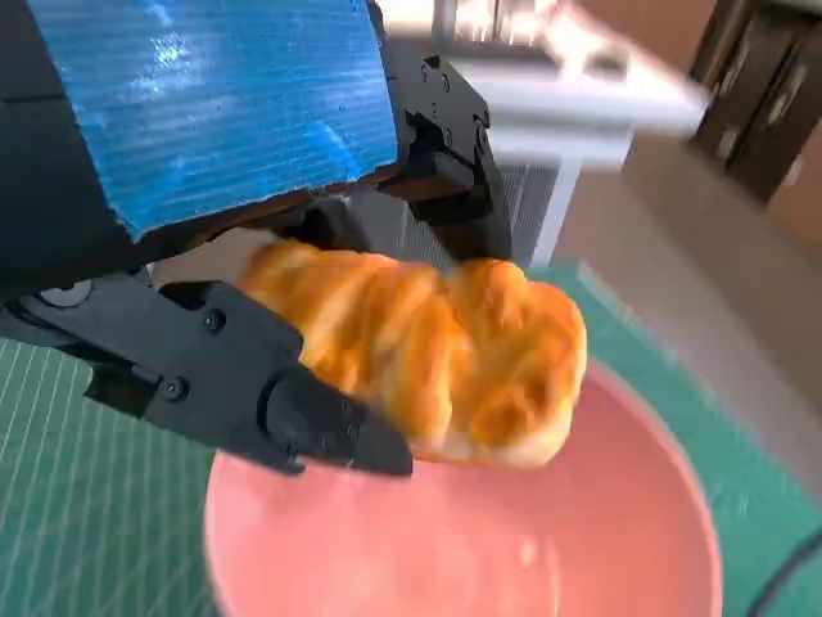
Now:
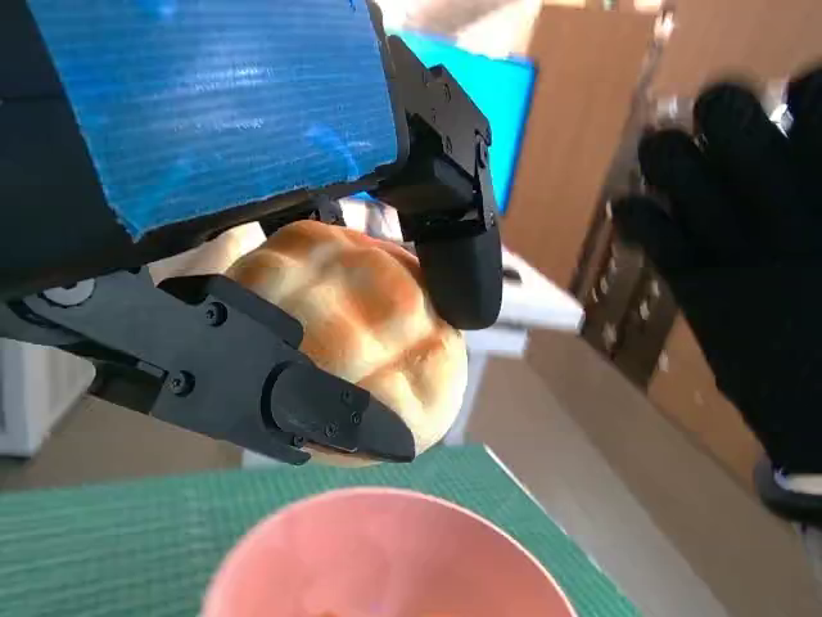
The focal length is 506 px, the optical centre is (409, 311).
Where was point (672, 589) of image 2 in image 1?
[767, 410]
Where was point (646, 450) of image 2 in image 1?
[757, 271]
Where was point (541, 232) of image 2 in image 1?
[654, 15]
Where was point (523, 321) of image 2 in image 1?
[625, 122]
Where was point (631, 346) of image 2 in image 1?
[755, 152]
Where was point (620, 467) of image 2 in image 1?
[724, 289]
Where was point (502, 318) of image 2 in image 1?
[599, 123]
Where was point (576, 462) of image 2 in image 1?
[673, 284]
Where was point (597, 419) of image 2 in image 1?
[703, 239]
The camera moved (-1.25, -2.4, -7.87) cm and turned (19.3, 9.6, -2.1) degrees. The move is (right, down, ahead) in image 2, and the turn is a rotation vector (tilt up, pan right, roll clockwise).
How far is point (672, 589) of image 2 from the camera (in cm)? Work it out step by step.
Same point in image 1: (767, 410)
Lens distortion: small
With the camera's turn undone = (767, 410) rotated by (-19.3, -9.6, 2.1) degrees = (682, 599)
Parallax in x = 682 - 672 = 10 px
Pixels from centre = 682 - 409 = 273 px
Depth = (focal length × move right - pixels from centre × move ahead) / parallax = (506 × (-1.25) - 273 × (-7.87)) / 10 = (-632.5 - (-2148.51)) / 10 = 1516.01 / 10 = 151.6 cm
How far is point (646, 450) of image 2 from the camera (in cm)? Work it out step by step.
Same point in image 1: (757, 271)
Lens distortion: small
With the camera's turn undone = (757, 271) rotated by (-19.3, -9.6, 2.1) degrees = (651, 451)
Parallax in x = 651 - 646 = 5 px, too small to triangulate
Depth ≈ 222.6 cm
